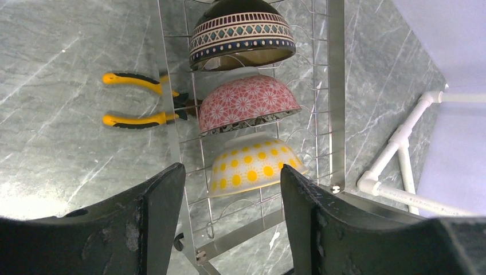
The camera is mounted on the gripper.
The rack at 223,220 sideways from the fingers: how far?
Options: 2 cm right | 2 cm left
2 cm left
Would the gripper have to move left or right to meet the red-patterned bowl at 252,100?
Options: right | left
right
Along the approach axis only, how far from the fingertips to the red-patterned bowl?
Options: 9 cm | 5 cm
9 cm
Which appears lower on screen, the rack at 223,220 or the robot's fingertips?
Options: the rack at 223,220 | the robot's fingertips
the rack at 223,220
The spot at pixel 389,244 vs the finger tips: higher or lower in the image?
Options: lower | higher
lower
